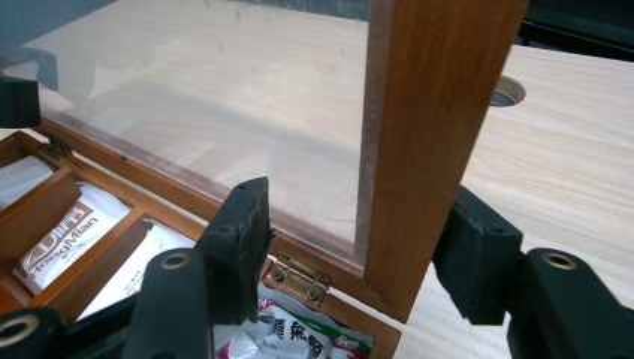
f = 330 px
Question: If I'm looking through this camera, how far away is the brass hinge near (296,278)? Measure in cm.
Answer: ~12.7 cm

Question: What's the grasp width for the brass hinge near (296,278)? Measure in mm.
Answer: ~12 mm

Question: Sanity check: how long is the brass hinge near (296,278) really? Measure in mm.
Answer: ~24 mm

